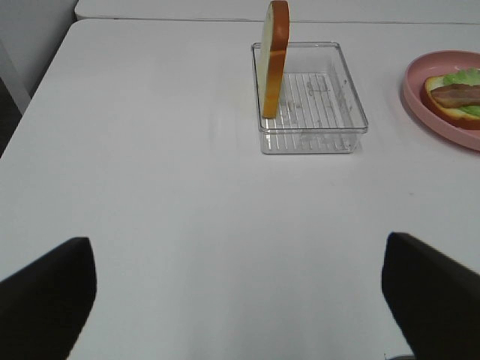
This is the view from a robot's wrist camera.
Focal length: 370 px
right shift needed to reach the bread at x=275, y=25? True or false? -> true
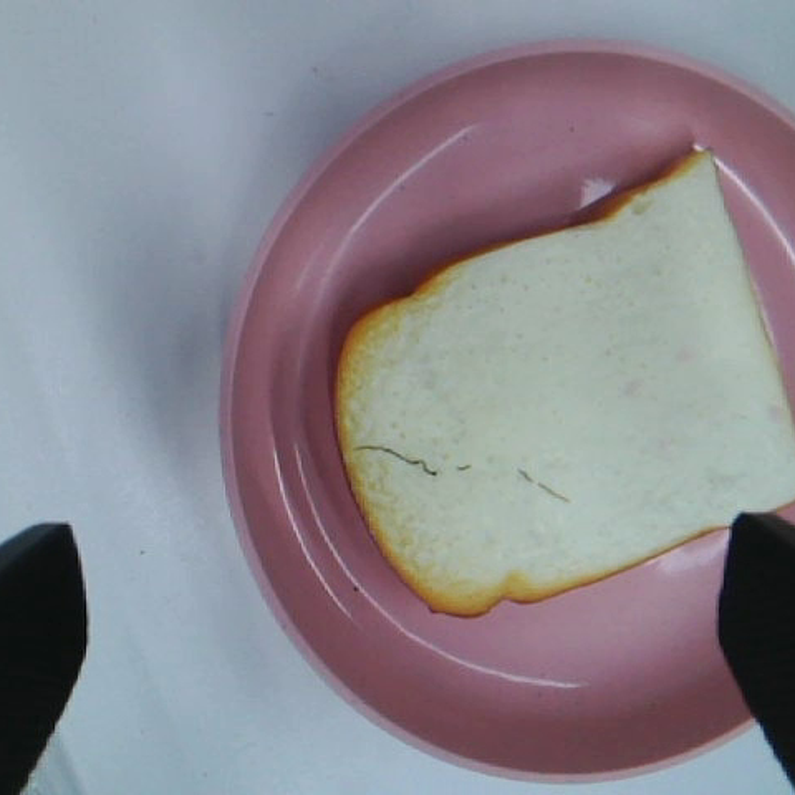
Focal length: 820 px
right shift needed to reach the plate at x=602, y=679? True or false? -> true
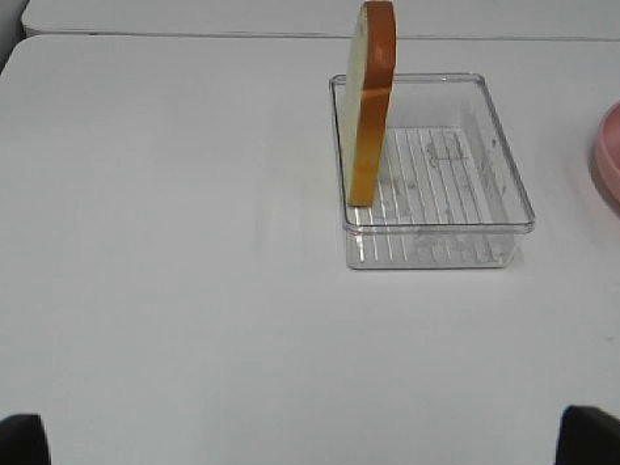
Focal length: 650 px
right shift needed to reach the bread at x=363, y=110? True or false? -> true
